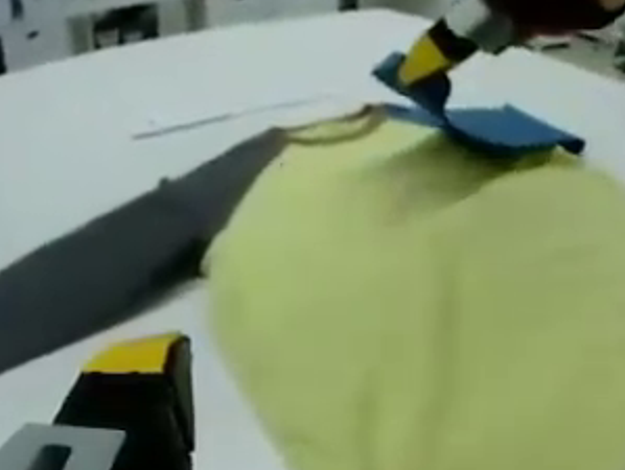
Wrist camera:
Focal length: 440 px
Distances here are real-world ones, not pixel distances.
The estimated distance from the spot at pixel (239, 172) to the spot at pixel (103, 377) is 32.6 cm.
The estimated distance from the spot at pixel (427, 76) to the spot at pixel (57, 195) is 37.2 cm.
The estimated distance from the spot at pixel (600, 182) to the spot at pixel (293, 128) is 32.0 cm.
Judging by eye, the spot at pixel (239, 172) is 40.5 cm from the camera.
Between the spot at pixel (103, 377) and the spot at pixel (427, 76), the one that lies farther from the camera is the spot at pixel (427, 76).
